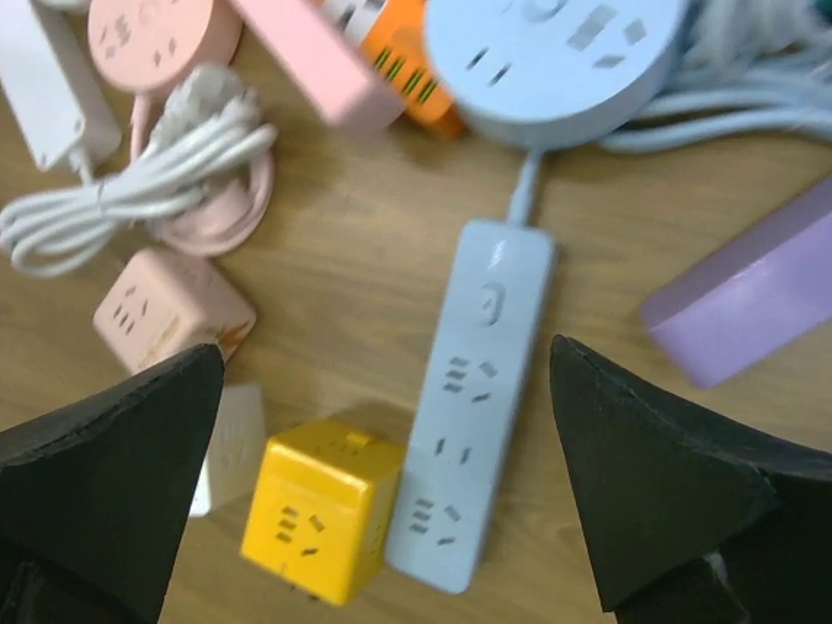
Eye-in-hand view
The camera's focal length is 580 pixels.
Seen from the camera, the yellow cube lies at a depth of 25.5 centimeters.
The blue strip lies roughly 12.7 centimeters from the fingertips.
